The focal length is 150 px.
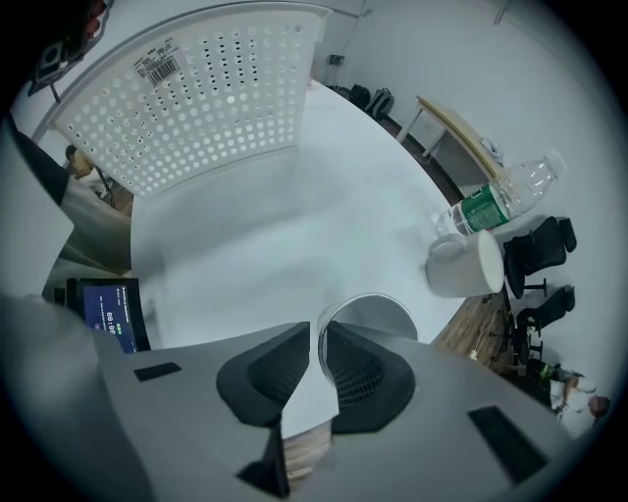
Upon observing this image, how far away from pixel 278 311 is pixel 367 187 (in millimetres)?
229

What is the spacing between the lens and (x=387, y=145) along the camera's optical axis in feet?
0.923

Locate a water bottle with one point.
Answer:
(501,202)

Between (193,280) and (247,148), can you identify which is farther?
(247,148)

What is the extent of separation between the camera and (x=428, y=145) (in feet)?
4.797

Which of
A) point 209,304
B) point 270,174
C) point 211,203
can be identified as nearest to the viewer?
point 209,304

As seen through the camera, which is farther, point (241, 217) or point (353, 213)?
point (353, 213)

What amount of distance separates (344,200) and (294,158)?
11.5cm

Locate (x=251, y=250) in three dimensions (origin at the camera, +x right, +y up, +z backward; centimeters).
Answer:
(-8.0, -0.1, -17.7)

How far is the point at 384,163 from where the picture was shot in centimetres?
25.9

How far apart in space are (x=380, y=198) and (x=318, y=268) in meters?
0.157

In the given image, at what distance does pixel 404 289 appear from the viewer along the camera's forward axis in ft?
0.625

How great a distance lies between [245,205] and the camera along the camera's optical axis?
0.193 m

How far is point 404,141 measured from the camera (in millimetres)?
1599

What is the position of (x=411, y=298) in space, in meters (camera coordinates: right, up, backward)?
(0.138, -0.070, -0.188)

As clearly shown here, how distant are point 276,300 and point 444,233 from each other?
0.289 metres

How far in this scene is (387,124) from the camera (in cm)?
171.5

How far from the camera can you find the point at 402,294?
0.617 feet

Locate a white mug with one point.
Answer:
(465, 263)

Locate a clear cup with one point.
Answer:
(379, 313)
